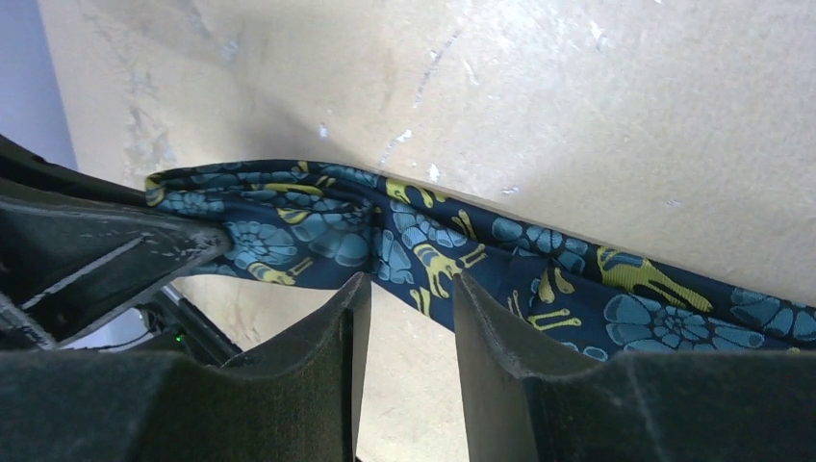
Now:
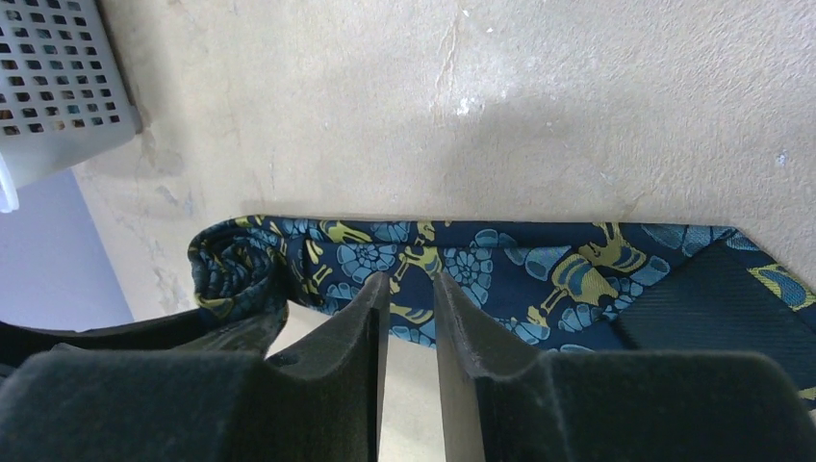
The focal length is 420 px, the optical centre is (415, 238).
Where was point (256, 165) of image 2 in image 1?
[402, 43]
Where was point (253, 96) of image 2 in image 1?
out of view
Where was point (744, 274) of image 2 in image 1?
out of view
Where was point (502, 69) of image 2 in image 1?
out of view
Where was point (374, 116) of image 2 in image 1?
[730, 71]
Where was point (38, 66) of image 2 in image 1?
out of view
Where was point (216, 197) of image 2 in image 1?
[291, 58]
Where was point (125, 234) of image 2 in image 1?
[93, 41]
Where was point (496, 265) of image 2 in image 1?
moved
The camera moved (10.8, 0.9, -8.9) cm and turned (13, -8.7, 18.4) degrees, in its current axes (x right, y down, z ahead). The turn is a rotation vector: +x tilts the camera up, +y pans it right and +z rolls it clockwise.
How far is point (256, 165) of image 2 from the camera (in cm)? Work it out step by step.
Match in image 1: (402, 43)
Lens distortion: small
Corrected for the turn = (402, 43) rotated by (-13, 8.7, -18.4) degrees = (422, 151)
Parallax in x = 422 − 256 = 166 px
Pixels from centre = 422 − 415 = 7 px
Depth = (focal length × move right − pixels from centre × move ahead) ÷ parallax = (420 × 10.8 − 7 × (-8.9)) ÷ 166 = (4536 − (-62.3)) ÷ 166 = 4598.3 ÷ 166 = 27.7 cm
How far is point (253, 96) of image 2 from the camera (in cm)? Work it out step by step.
Match in image 1: out of view, so can't triangulate
Estimated depth ≈ 25.2 cm
